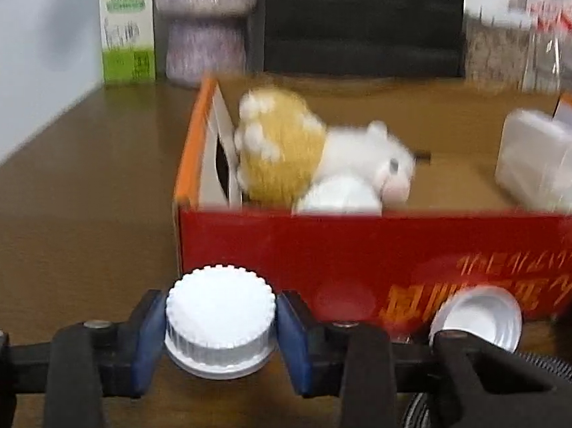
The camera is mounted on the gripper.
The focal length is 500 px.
[request] If the gripper traveled in a straight line from the camera to each object, which trip would be shorter, the plush toy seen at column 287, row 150 or the ridged white cap seen at column 221, row 309?
[reply] the ridged white cap
[request] For someone looking through this camera's viewfinder, is the red cardboard box seen at column 391, row 267 on their left or right?
[reply] right
[request] Towing the ridged white cap seen at column 221, row 309 and the plush toy away from the lens together, is the plush toy the trailing one?
[reply] no
